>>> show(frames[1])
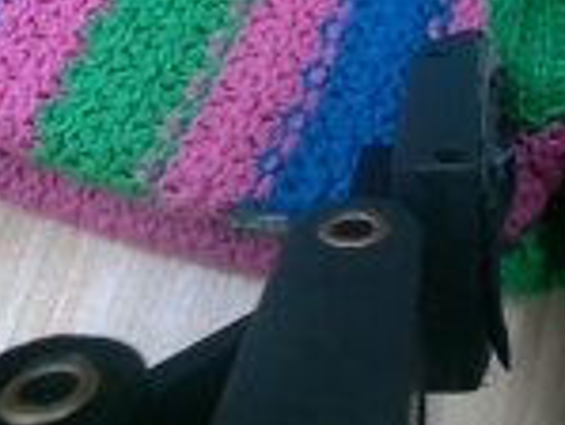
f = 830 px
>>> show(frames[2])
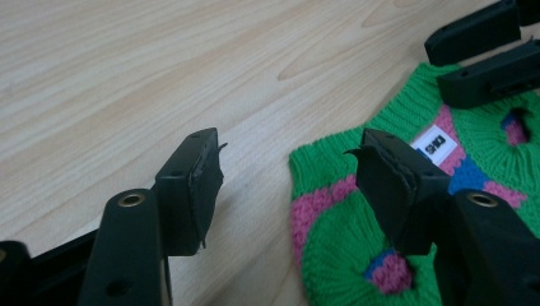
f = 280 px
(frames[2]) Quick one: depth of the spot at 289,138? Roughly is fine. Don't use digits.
Thirteen centimetres.
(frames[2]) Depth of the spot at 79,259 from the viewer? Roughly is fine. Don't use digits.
Six centimetres.
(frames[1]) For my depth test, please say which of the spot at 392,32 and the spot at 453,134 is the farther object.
The spot at 392,32.
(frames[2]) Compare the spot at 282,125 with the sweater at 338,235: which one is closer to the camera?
The sweater at 338,235.
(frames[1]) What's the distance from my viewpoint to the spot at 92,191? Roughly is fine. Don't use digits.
Thirteen centimetres.
